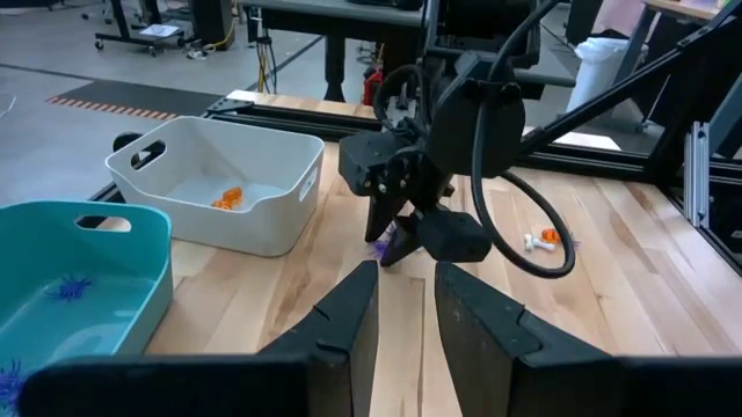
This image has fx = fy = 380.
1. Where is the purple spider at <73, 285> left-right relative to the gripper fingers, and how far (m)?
0.279 metres left
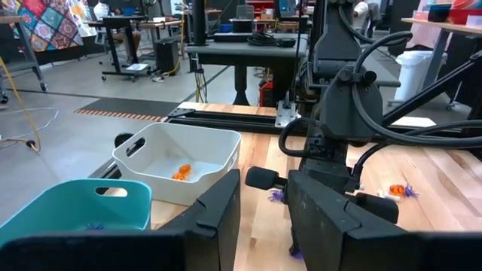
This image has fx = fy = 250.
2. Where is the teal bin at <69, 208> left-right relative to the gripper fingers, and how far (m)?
0.254 metres left
